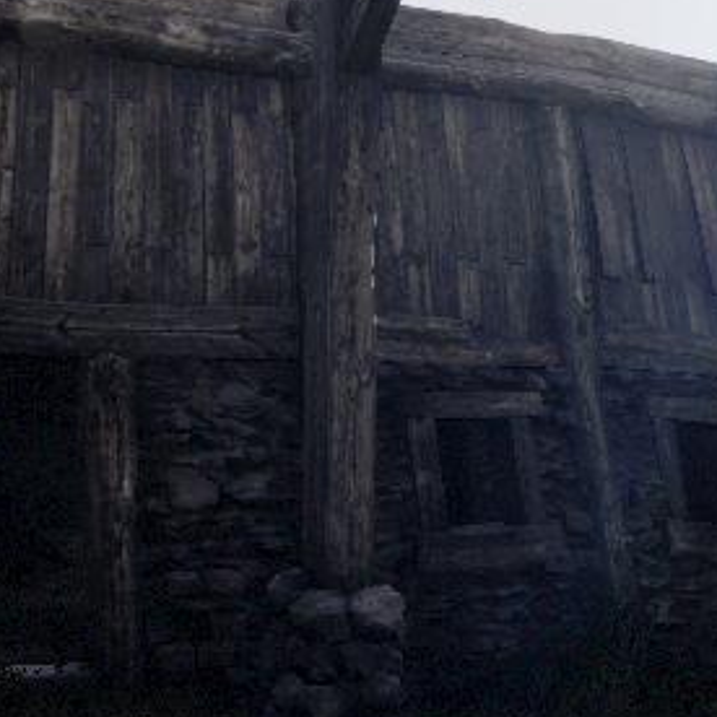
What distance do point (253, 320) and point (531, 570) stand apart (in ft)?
10.1

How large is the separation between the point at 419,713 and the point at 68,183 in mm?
4660

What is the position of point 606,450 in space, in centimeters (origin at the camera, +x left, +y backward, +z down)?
(-211, -747, 81)

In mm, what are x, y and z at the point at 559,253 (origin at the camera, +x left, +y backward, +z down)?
(-1764, -7721, -940)

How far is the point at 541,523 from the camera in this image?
7122 millimetres

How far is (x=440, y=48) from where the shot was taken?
771cm

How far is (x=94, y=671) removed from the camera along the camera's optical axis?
18.4ft

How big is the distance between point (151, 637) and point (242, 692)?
79cm

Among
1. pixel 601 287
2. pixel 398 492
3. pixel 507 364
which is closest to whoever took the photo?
pixel 398 492

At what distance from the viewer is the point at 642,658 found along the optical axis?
281 inches

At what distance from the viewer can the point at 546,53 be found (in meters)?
8.20

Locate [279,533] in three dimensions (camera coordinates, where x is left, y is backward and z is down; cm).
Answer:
(63, -626, 133)

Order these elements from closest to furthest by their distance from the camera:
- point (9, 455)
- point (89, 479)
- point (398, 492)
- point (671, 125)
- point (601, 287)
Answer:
point (89, 479) < point (398, 492) < point (601, 287) < point (671, 125) < point (9, 455)

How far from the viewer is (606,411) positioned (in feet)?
25.3

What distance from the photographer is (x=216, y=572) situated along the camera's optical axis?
5.98 meters

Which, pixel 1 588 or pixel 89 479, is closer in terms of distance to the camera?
pixel 89 479

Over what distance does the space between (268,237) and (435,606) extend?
3.23m

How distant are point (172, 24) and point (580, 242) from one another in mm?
4019

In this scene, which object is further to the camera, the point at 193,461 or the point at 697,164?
the point at 697,164

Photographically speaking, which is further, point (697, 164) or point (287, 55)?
point (697, 164)

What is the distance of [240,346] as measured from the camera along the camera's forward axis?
6366 mm

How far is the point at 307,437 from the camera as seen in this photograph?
14.5 ft

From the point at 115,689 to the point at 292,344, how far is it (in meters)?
2.82
